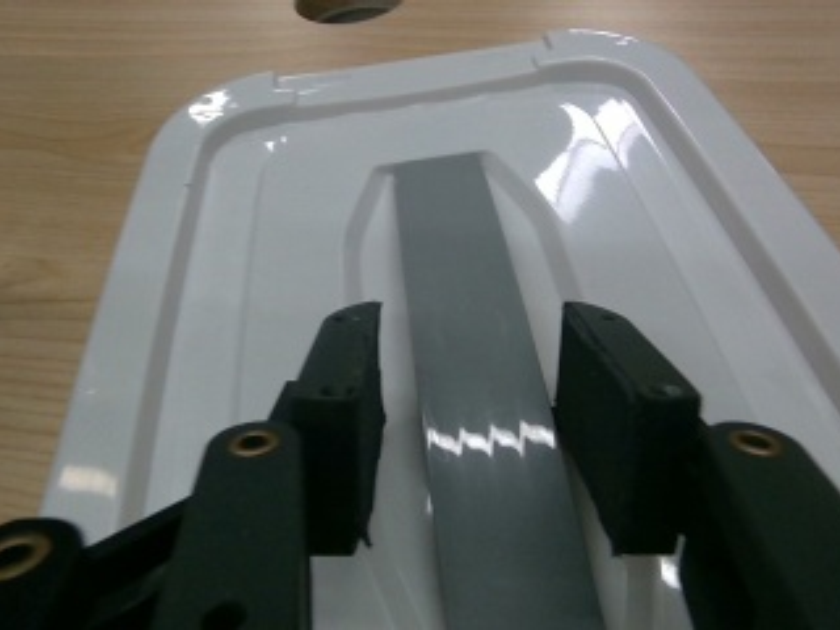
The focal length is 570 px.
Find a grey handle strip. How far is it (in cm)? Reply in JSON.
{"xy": [515, 570], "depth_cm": 8.2}
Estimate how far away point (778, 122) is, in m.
0.17
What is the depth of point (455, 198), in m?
0.15
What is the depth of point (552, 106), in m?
0.19
